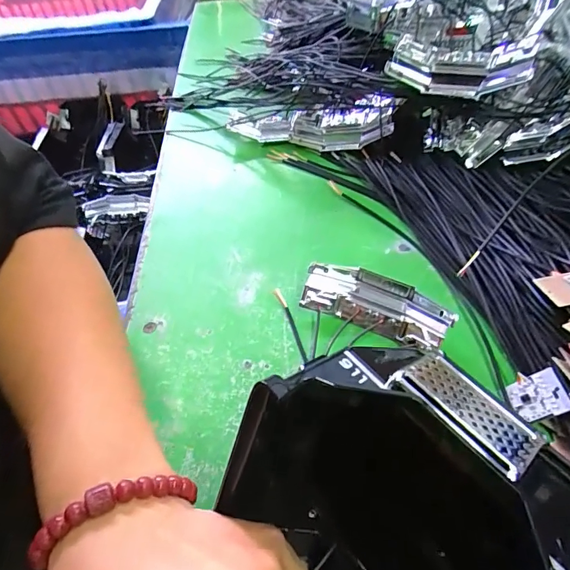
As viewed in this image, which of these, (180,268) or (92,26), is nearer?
(180,268)

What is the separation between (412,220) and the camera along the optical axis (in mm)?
364

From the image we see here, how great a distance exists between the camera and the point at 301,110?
1.387 ft

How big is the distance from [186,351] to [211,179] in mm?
195

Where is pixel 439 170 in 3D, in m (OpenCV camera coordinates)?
(0.135, -0.100, 0.377)

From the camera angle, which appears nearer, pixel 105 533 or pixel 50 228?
pixel 105 533

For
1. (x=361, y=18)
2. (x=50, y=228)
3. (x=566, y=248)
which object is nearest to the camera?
(x=50, y=228)

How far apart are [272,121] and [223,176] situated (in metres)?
0.082

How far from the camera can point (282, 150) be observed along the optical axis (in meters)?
0.431

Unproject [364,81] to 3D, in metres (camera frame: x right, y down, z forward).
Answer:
(0.071, -0.182, 0.387)

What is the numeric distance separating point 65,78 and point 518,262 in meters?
0.857

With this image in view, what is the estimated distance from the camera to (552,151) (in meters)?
0.337

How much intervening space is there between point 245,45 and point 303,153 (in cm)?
28.2

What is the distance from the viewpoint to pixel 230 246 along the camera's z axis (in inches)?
14.44

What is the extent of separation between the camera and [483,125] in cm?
34.3

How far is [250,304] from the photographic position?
0.312 m

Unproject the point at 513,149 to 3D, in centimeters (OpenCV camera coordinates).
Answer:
(17.9, -10.6, 33.9)

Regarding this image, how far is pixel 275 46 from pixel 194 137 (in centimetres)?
17.7

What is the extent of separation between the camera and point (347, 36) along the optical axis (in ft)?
1.374

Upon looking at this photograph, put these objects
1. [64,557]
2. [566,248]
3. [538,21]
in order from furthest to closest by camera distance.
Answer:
[538,21] > [566,248] > [64,557]

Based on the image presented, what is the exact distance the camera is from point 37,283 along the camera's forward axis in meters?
0.237

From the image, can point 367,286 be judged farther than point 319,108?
No
